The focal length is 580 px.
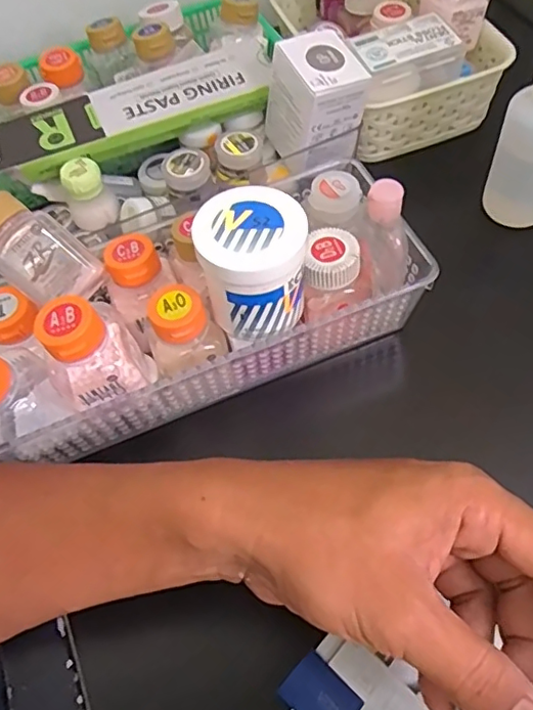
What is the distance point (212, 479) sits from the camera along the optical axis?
240mm

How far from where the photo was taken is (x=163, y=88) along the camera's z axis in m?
0.393

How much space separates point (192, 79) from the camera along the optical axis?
0.394m

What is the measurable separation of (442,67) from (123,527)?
0.379m

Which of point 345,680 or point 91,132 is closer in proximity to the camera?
point 345,680

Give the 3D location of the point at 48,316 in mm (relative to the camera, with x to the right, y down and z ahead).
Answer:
(-105, -19, 281)

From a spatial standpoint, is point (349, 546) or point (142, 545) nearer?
point (349, 546)

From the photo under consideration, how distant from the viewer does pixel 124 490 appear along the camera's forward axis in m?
0.244

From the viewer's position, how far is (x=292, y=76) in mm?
361

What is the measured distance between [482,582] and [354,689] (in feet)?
0.248

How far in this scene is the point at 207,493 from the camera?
23.3 centimetres

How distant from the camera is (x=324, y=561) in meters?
0.212

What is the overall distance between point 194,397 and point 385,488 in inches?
5.89

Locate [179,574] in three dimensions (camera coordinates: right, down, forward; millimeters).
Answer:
(-37, 93, 250)

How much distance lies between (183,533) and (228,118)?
0.294 metres

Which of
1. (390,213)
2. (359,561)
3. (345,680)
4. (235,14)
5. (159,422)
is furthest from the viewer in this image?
(235,14)

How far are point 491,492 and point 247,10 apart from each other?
39.7 cm

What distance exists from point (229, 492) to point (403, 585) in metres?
0.074

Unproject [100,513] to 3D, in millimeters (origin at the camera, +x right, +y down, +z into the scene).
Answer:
(-69, 65, 245)

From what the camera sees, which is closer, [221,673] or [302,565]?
[302,565]

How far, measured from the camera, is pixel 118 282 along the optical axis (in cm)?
33.7

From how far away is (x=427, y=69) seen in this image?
412mm

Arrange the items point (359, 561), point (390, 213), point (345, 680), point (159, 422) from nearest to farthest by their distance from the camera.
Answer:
point (359, 561)
point (345, 680)
point (390, 213)
point (159, 422)
